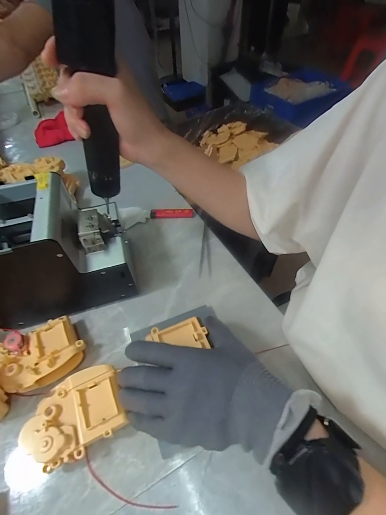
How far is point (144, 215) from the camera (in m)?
0.468
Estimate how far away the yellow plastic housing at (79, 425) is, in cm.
26.6
